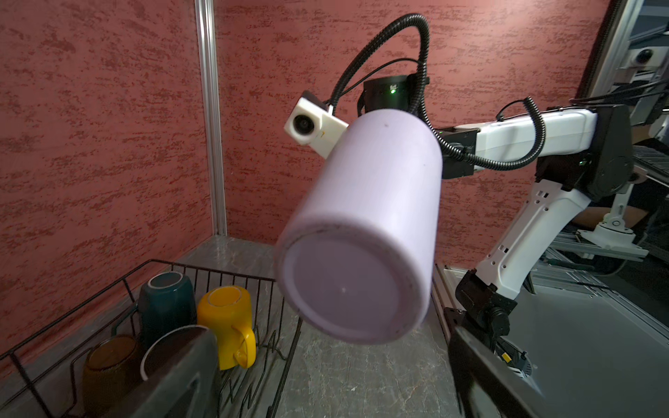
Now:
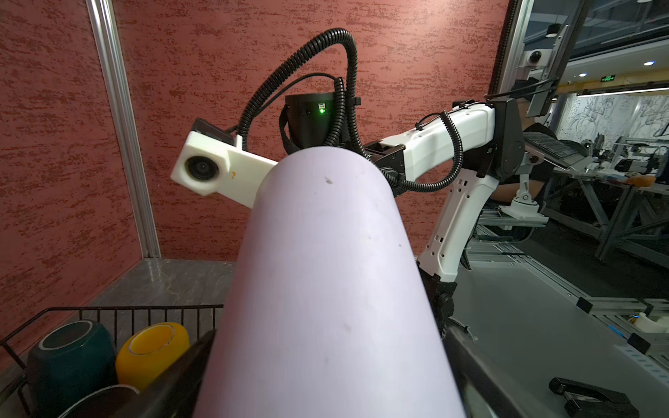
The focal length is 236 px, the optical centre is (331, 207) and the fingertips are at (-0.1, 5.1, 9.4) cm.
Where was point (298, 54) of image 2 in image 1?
[377, 37]
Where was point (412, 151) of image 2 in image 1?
[487, 136]
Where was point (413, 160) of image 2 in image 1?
[486, 145]
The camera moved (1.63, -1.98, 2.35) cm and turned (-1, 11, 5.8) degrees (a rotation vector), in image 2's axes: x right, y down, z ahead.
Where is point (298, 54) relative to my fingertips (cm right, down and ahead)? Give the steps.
In image 1: (377, 37)
Lens distortion: small, but non-square pixels can throw off triangulation
Depth ≈ 17.3 cm
Right of the camera ≈ -2.5 cm
Down from the camera ≈ -10.6 cm
Offset = (right, down, depth) - fingertips = (-2.5, -10.6, 17.3) - (-0.1, 5.1, 9.4) = (-2.4, -15.7, 7.9) cm
Between the fingers? no
